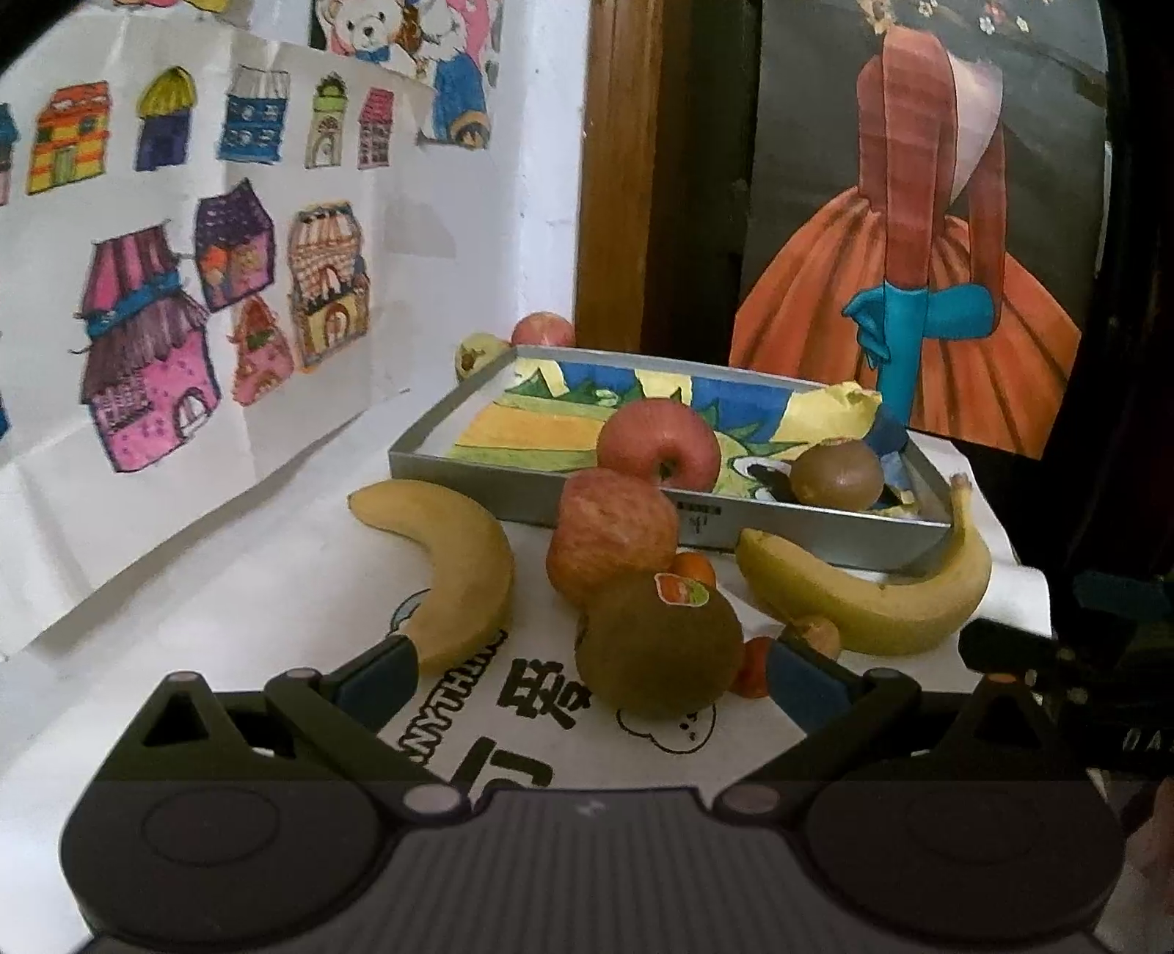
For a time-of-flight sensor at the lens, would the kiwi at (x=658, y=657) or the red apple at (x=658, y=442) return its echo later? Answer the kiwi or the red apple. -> the red apple
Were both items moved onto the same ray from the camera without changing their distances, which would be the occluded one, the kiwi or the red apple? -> the red apple
